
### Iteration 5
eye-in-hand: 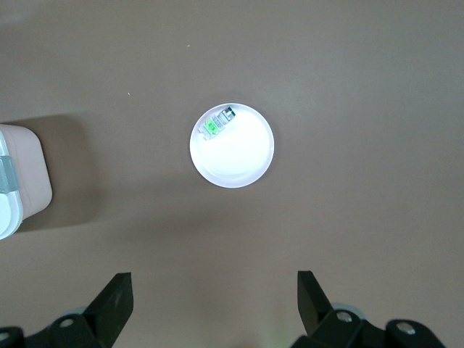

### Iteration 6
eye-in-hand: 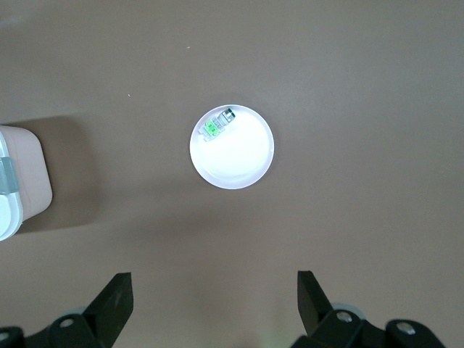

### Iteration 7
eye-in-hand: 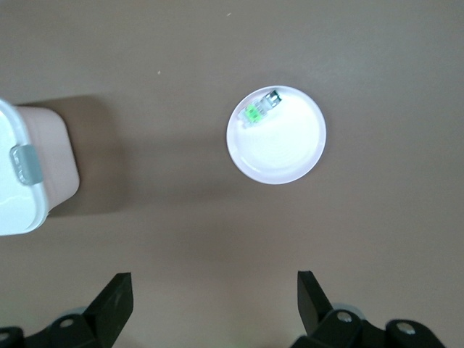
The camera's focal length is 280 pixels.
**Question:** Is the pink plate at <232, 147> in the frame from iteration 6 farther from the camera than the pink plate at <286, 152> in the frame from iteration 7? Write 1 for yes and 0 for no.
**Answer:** 1

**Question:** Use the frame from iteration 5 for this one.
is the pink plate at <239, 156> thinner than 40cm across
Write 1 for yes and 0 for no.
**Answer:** 1

